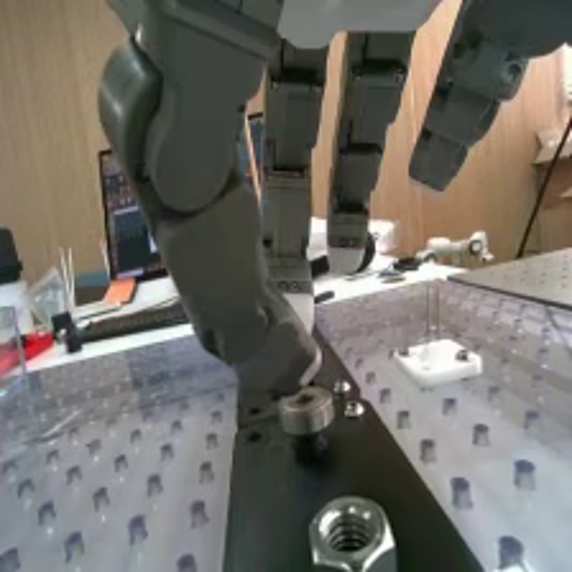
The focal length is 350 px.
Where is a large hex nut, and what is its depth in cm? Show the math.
Position in the image: (351, 534)
Endpoints: (310, 533), (391, 533)
Apparent span = 391 - 310 = 81 px
Real span ≈ 1.9 cm
Distance from the camera = focal length · real span / apparent span = 350 · 1.9 / 81 = 8.2 cm
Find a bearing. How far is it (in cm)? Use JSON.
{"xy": [305, 409], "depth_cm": 14.4}
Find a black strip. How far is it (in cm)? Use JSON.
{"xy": [287, 491], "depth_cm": 12.8}
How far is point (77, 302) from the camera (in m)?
2.196
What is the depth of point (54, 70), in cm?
249.2
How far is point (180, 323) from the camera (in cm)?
85.0
